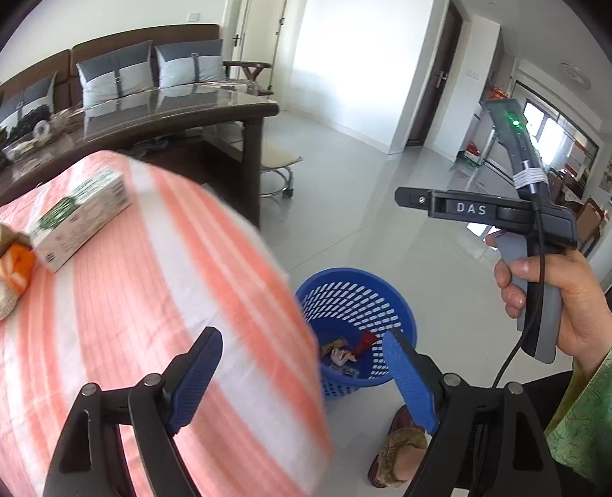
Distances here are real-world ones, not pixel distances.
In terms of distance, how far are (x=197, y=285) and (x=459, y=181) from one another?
267.5 centimetres

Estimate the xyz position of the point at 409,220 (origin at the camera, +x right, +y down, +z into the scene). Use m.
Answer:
(0.566, -0.160, 1.244)

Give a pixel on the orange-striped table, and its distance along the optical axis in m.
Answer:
(154,289), 0.150 m

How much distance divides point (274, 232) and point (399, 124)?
66.61 inches

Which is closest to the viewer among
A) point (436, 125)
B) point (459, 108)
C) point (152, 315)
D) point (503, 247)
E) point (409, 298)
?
point (152, 315)

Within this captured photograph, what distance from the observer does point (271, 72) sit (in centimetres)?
236.8

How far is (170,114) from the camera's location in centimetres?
42.7

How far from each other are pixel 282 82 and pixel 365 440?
10.277 ft

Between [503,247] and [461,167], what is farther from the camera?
[461,167]

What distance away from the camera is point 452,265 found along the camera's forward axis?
1040 millimetres

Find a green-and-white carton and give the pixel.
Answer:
(78, 217)

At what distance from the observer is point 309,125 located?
2241 mm

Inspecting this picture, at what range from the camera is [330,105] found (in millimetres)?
2192

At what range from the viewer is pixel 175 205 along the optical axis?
0.722 ft

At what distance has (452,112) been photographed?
2.362m

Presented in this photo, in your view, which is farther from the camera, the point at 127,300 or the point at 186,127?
the point at 186,127

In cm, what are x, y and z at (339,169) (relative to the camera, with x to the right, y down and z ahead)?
(21.9, -51.6, 152.4)

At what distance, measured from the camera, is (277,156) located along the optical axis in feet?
3.142

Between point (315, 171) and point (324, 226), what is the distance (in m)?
0.547
